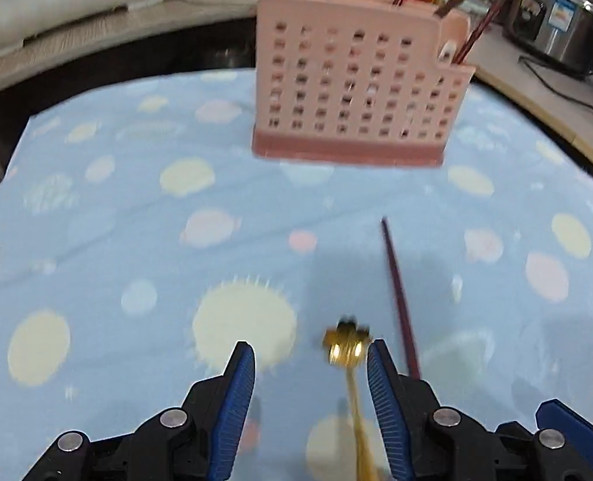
Operator: Which one is more distant from the lens: the point at (346, 45) or the point at (408, 196)?
[1] the point at (408, 196)
[2] the point at (346, 45)
Robot: 1
Operator: Can you measure the point at (310, 124) to the point at (580, 273)?
[1] 27.9 centimetres
[2] 44.9 centimetres
[3] 72.1 centimetres
Robot: 1
Operator: Can you tell me whether the point at (459, 316) or the point at (310, 124) is closer to the camera?
[1] the point at (310, 124)
[2] the point at (459, 316)
Robot: 2
